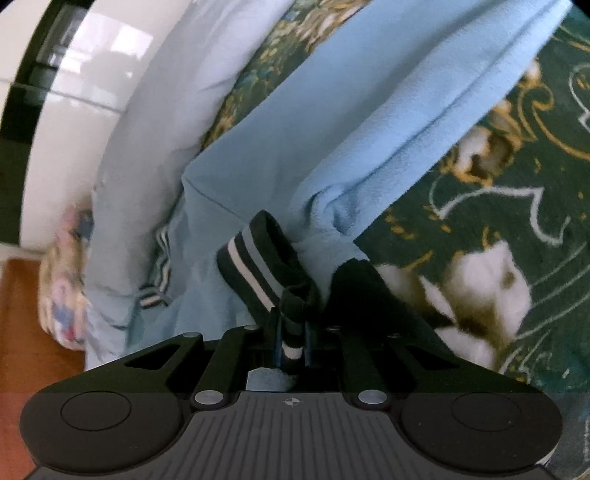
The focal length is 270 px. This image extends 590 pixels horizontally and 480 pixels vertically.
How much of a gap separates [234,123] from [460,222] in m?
0.264

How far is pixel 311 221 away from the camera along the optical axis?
15.0cm

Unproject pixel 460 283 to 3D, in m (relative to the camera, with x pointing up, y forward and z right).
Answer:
(-0.014, 0.114, 0.081)

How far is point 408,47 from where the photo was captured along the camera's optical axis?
0.134m

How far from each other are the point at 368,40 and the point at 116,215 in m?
0.472

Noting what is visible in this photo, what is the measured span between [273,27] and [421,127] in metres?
0.297

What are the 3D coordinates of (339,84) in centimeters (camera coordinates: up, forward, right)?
(12.1, 17.0, 3.4)

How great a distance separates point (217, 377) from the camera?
65 millimetres

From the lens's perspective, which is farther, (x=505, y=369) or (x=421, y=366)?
(x=505, y=369)

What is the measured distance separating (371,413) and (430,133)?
0.126m

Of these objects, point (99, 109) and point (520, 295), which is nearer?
point (520, 295)

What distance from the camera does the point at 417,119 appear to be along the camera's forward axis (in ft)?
0.376

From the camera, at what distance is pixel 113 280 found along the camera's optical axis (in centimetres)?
41.8

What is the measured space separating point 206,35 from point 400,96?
1.233 ft

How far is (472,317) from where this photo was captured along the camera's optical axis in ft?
0.353

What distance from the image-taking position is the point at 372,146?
130 mm

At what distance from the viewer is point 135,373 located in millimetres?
61

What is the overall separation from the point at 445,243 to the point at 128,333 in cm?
58.0

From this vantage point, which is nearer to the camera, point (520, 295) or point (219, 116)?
point (520, 295)

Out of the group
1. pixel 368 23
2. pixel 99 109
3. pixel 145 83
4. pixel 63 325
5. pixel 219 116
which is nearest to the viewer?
pixel 368 23

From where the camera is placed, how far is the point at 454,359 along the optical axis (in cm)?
6.7

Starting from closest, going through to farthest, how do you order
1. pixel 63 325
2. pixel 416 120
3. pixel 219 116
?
pixel 416 120 → pixel 219 116 → pixel 63 325

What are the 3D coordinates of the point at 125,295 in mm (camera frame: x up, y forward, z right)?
(-75, 430, -298)
